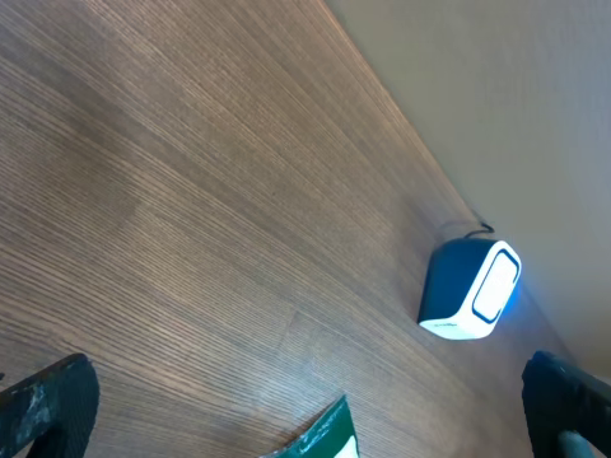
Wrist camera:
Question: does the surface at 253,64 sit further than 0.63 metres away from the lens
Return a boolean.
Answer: False

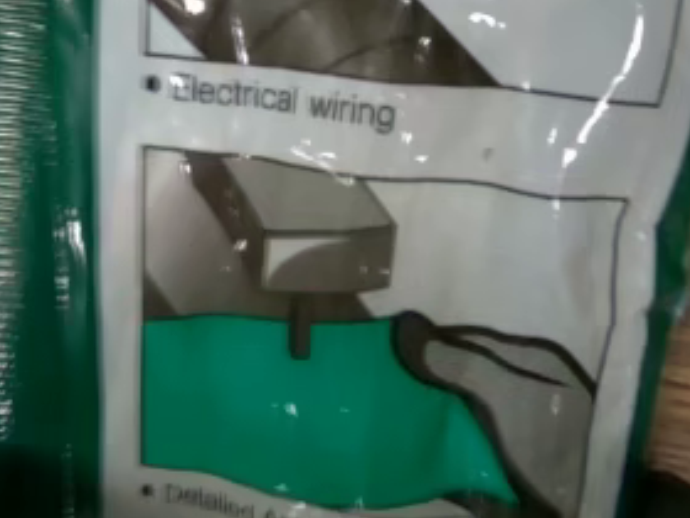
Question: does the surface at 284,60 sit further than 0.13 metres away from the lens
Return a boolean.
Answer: False

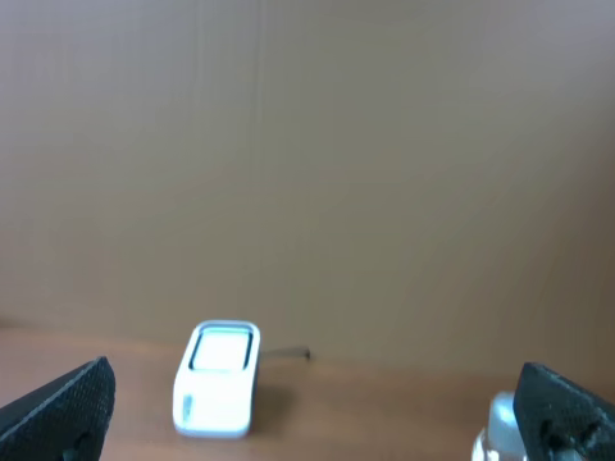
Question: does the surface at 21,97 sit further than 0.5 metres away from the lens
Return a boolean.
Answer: True

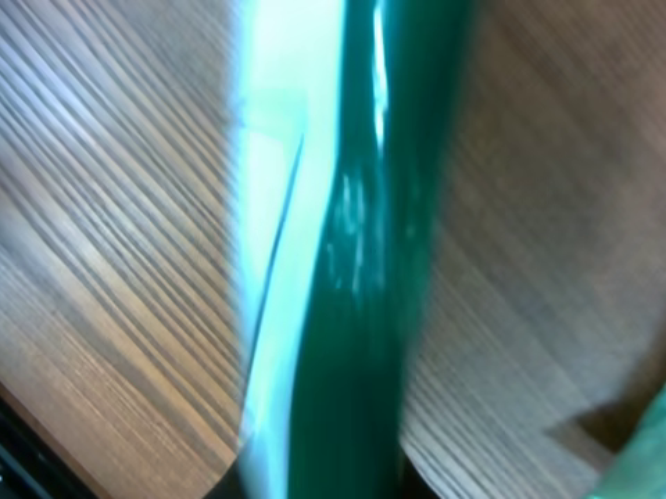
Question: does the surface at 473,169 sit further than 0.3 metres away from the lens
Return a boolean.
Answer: False

